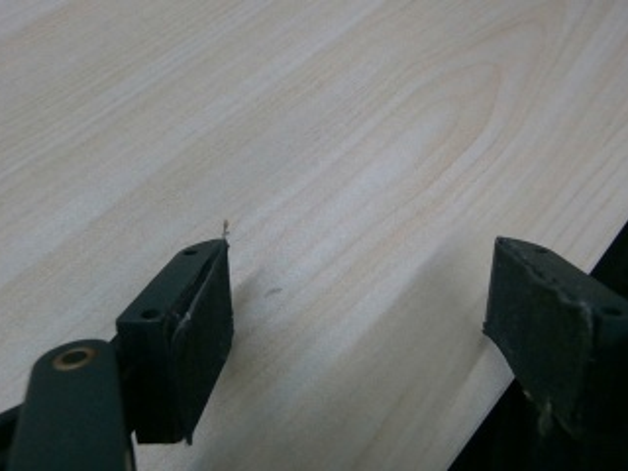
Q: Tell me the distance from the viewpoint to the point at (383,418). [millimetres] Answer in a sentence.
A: From the viewpoint of this photo, the point at (383,418) is 102 millimetres away.
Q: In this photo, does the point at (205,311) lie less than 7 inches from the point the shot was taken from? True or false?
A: true
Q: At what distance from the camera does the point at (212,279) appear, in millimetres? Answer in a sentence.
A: The point at (212,279) is at a depth of 80 millimetres.
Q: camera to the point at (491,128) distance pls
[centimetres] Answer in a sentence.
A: Looking through the camera, the point at (491,128) is about 13.6 centimetres away.
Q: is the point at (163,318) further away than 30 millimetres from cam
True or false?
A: true
